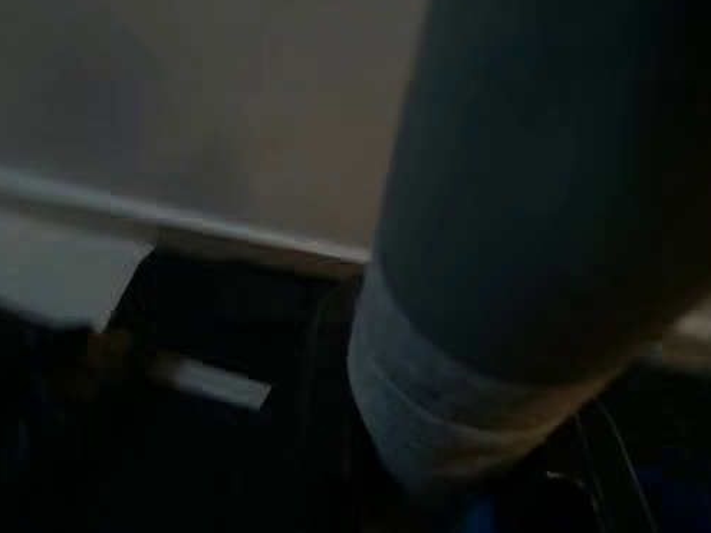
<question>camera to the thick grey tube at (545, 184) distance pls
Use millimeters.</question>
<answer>38 mm.</answer>
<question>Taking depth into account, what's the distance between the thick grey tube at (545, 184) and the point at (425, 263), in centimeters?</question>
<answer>1.5 cm.</answer>
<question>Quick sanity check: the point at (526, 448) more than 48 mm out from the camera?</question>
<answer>Yes.</answer>
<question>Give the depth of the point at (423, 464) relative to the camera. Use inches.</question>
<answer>2.5 in.</answer>
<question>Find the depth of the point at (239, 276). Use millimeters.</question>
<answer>760 mm.</answer>
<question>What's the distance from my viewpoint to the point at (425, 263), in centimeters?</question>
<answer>5.1 cm.</answer>
